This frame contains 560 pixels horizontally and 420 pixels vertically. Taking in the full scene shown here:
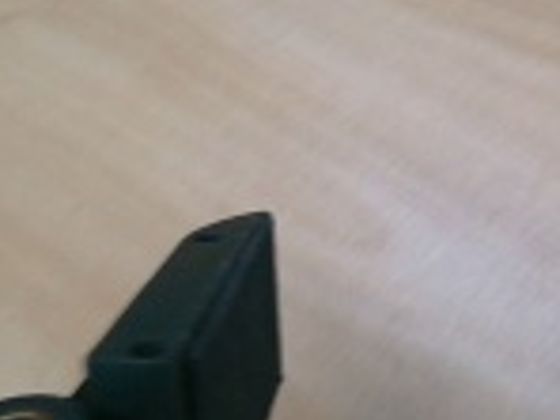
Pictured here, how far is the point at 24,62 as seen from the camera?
180 mm

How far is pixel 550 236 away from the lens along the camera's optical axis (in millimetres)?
126

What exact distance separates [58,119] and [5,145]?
11 millimetres

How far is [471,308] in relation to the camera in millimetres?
123

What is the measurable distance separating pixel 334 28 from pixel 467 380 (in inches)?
3.14

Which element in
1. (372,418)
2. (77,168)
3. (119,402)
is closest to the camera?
(119,402)

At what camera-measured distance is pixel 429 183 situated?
138 mm

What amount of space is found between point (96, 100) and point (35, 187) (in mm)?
22

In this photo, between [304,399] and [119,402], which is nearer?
[119,402]

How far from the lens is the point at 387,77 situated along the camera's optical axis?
0.507 feet

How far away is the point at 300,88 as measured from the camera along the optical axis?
158mm

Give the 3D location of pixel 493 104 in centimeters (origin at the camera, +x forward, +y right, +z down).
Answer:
(14.5, 3.9, -1.9)

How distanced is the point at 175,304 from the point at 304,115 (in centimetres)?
7.9

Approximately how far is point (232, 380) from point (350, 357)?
0.044m

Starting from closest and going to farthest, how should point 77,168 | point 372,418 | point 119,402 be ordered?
point 119,402 → point 372,418 → point 77,168

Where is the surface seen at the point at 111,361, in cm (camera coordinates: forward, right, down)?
(7.2, -1.4, 1.3)

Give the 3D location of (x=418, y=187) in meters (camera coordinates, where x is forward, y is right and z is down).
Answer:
(0.138, 0.024, -0.004)

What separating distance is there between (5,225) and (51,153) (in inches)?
0.65

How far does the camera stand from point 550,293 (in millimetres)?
121

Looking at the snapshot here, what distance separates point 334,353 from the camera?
4.88 inches

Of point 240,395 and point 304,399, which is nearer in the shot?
point 240,395

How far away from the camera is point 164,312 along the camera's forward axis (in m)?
0.079
